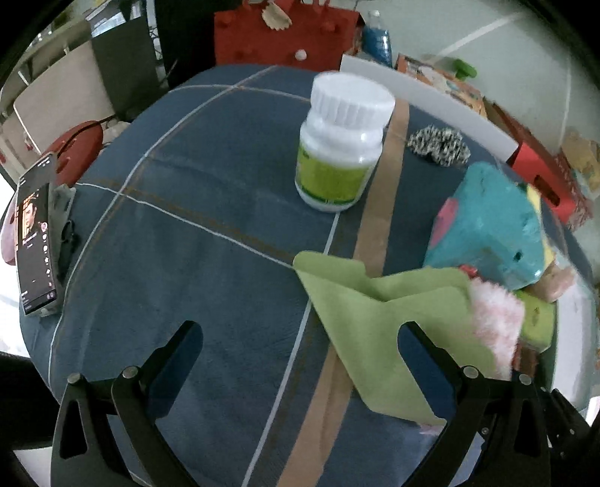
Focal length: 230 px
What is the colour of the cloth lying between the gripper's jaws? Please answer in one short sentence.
The cloth is green.
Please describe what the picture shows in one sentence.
A robotic or hand-held gripper is positioned above a table with a dark blue, striped covering, on which there are a bottle, a cloth and various other items, with a phone displaying a lit screen at the left.
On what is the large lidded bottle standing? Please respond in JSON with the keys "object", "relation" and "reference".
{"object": "bottle", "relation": "on", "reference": "table"}
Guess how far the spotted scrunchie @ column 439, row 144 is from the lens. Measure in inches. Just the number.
8.2
